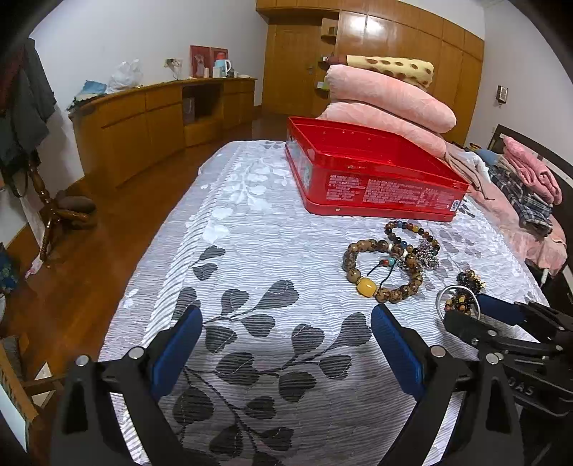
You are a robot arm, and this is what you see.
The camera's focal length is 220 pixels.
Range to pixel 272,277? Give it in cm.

Depth: 16.6 cm.

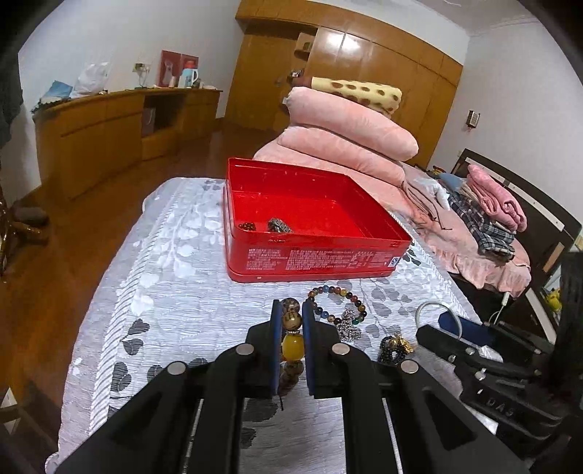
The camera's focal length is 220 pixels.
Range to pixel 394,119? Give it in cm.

Depth: 266.4 cm.

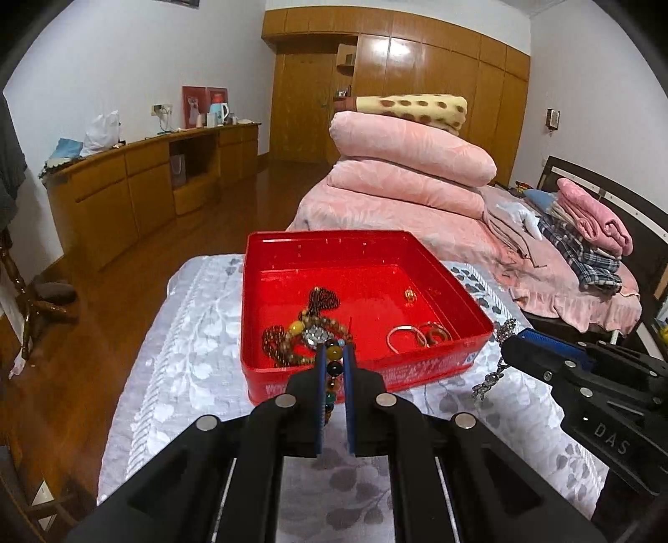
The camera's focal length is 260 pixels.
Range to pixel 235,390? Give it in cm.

Depth: 21.7 cm.

